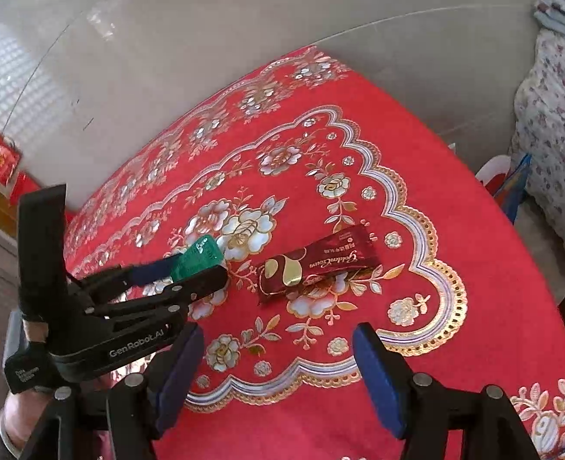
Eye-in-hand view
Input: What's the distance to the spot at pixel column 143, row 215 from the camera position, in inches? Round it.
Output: The camera is 14 inches from the spot at pixel column 143, row 215.
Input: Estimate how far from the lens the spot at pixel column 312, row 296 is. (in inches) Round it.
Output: About 7 inches from the camera.
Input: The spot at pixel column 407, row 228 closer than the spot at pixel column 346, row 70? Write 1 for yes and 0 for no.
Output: 1
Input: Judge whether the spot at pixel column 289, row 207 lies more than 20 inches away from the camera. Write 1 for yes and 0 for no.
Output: 0
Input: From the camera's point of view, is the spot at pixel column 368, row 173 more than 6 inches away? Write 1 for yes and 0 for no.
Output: 1
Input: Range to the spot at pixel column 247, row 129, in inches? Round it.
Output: Roughly 13 inches from the viewpoint.
